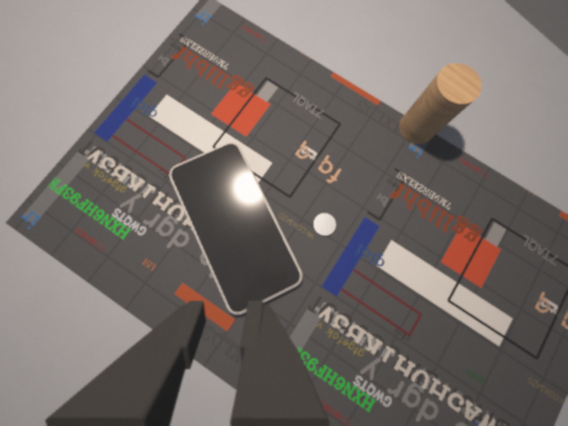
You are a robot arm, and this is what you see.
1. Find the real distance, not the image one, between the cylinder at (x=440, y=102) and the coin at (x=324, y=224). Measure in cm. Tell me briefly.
13.2 cm
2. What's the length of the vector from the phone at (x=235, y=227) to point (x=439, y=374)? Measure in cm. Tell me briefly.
Roughly 21.0 cm in a straight line.
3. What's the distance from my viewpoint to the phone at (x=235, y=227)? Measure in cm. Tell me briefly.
Around 27.7 cm.
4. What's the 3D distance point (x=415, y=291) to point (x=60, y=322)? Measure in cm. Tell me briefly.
Estimated: 30.0 cm.
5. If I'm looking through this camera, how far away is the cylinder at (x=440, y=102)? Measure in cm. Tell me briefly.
24.4 cm from the camera.
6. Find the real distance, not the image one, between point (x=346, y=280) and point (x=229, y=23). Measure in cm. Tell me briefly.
Around 27.7 cm.
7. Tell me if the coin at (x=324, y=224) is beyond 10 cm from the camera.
yes
